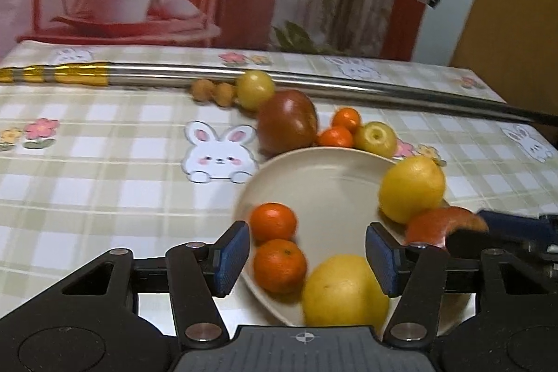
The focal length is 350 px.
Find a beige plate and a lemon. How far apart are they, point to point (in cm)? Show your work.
Beige plate: pixel (327, 185), depth ~ 32.2 cm
Lemon: pixel (411, 187), depth ~ 27.1 cm
Gap in the image plane ~ 6.5 cm
Depth gap = 32.2 - 27.1 = 5.1 cm
Straight-line distance = sqrt(gap in the image plane**2 + depth gap**2) = sqrt(6.5**2 + 5.1**2) = 8.3 cm
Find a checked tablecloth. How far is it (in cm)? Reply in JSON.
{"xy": [79, 157], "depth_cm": 28.8}
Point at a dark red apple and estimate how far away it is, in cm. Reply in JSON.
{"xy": [286, 121], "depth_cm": 31.9}
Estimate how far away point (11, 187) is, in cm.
23.4
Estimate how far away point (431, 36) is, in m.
1.135
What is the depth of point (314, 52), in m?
0.820
